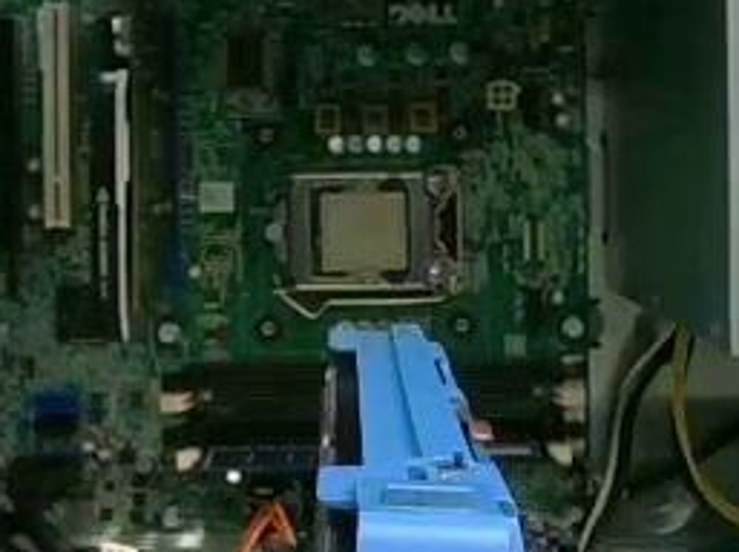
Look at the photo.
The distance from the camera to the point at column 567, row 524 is 18.0 in.
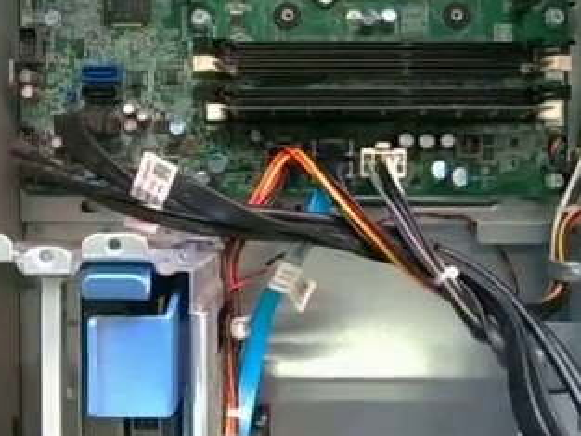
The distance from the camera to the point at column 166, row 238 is 10.8 in.
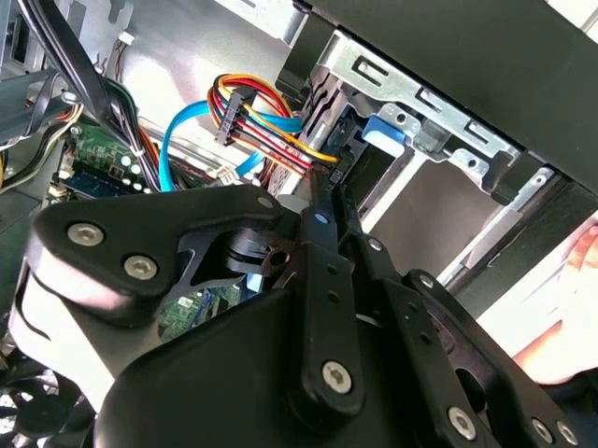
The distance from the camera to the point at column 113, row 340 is 2.6 in.
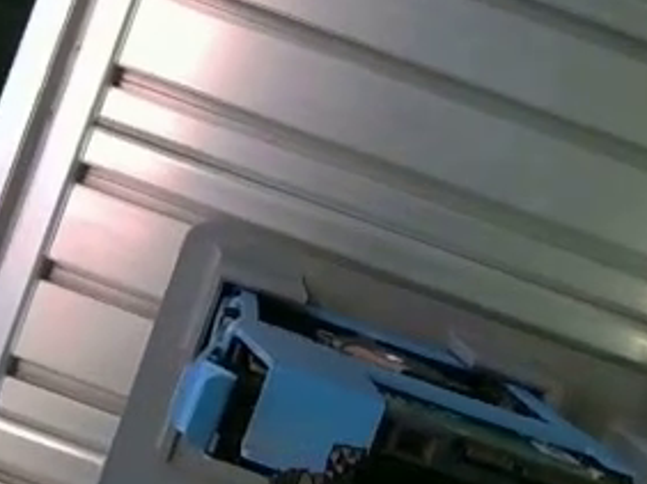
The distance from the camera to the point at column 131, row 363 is 13.8 in.
